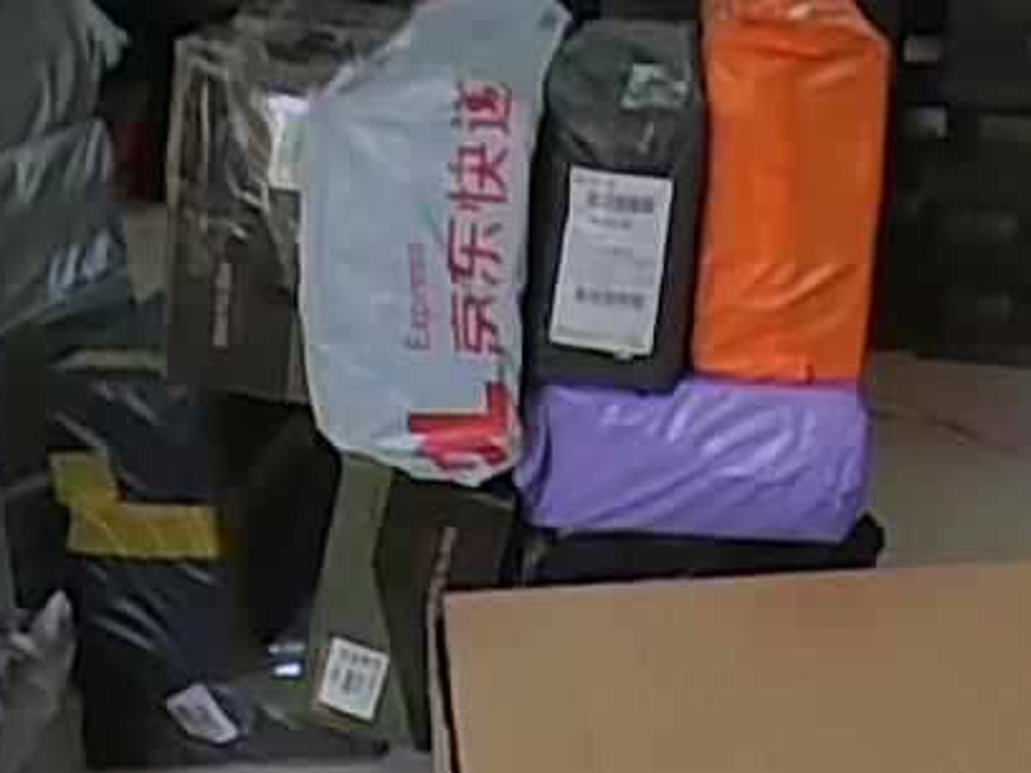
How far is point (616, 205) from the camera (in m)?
1.244
